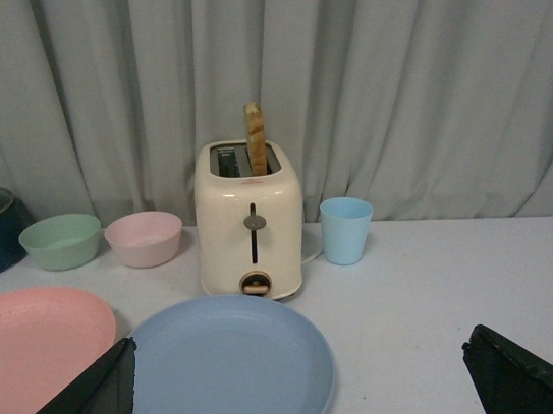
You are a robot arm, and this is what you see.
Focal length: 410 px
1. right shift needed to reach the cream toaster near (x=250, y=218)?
nope
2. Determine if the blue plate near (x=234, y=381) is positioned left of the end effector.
yep
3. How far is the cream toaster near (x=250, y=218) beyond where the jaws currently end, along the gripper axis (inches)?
Roughly 12.9 in ahead of the tips.
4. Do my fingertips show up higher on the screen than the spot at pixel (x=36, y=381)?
Yep.
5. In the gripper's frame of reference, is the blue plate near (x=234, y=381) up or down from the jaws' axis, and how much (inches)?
In the tool frame, the vertical correction needed to align with the blue plate near (x=234, y=381) is 10.2 in down.
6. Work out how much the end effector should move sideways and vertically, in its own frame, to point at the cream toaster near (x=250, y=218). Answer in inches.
It's 0.5 in to the left and 4.9 in down in the gripper's frame.
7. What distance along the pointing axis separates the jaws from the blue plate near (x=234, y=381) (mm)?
Still 219 mm.
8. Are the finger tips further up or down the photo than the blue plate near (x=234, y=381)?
In the photo, the finger tips appear further up.
